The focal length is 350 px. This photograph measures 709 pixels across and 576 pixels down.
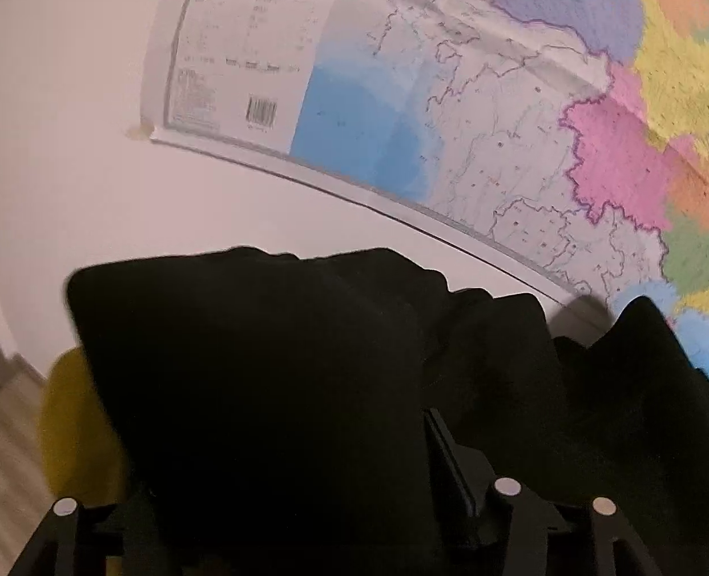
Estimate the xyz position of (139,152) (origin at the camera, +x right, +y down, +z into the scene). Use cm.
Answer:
(-20.0, -13.4, 27.0)

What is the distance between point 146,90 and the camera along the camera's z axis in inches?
9.46

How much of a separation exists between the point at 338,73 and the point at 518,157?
0.14 meters

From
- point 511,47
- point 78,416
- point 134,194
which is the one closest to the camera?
point 78,416

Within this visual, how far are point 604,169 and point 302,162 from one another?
0.730 feet

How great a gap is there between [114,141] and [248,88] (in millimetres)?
161

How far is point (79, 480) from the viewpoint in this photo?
0.233ft

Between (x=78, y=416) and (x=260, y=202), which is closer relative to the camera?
(x=78, y=416)

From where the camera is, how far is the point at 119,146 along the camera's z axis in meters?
0.27

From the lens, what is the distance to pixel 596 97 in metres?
0.17

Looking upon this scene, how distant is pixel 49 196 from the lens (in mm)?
318

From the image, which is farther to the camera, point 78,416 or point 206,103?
point 206,103

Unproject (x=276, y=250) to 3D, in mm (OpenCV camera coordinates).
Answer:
(-65, -32, 286)

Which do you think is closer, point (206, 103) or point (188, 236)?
point (206, 103)

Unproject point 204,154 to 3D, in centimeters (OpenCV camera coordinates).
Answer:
(-12.3, -11.5, 26.0)

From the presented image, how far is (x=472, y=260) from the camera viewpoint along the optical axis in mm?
251

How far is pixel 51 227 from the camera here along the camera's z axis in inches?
13.28

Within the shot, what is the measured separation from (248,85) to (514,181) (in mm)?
205

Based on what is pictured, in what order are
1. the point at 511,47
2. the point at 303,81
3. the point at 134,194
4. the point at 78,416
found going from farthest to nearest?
the point at 134,194 → the point at 303,81 → the point at 511,47 → the point at 78,416

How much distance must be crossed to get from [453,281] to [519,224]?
0.07m

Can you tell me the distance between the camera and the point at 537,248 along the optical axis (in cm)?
23.3

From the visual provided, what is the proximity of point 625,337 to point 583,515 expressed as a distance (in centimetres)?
19.5

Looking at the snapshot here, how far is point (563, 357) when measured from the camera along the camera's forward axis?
0.758ft
